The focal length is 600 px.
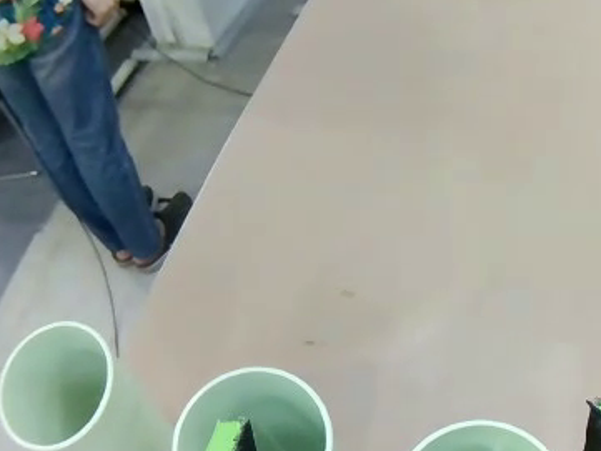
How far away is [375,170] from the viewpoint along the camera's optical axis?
62.6cm

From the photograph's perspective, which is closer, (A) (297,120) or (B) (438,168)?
(B) (438,168)

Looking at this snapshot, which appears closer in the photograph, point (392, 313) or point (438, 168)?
point (392, 313)

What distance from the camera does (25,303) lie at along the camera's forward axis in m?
1.833

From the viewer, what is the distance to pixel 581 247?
20.62 inches

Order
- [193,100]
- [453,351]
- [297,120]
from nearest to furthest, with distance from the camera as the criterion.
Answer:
[453,351] < [297,120] < [193,100]

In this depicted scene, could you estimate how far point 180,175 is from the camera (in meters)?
2.028

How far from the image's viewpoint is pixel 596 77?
66.0 centimetres

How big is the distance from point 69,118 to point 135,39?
1427 mm

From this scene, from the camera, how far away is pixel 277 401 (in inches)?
13.92

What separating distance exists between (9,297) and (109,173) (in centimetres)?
72.3

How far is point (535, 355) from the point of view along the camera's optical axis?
46.9 cm

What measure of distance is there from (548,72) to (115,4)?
0.893 metres

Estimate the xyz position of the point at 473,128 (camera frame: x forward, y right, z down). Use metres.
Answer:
(0.639, 0.189, -0.108)

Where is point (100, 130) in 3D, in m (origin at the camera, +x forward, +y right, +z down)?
(1.377, -0.479, -0.225)

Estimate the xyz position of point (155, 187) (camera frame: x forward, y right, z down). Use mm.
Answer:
(2014, -494, -131)

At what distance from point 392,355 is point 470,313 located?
0.078 m

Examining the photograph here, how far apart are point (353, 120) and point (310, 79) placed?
9.9 cm

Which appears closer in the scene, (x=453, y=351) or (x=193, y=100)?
(x=453, y=351)

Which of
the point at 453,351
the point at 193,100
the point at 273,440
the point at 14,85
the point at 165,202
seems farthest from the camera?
the point at 193,100

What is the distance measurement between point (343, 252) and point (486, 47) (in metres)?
0.354

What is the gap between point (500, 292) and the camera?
0.512m

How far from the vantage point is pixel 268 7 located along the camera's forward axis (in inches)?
101.66
